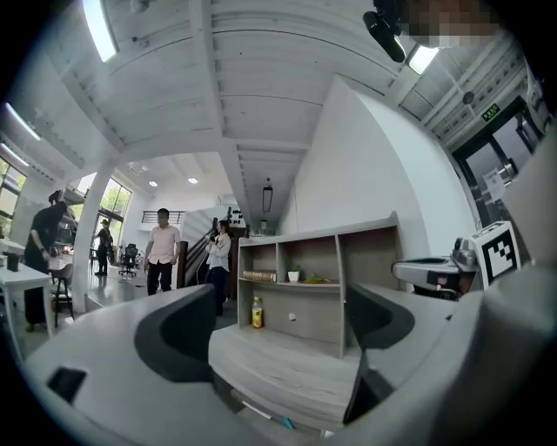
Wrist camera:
Verify: point 306,301 has smaller depth from the camera than point 193,249. yes
Which is at a greater distance from the camera, point 191,149 or the book at 258,275? point 191,149
How far back from the lens is point 371,152, in inches? Just the number. 26.7
Compute the norm of the vector from point 371,152 to the book at 258,275. (Unit: inches) Just the number. 39.7
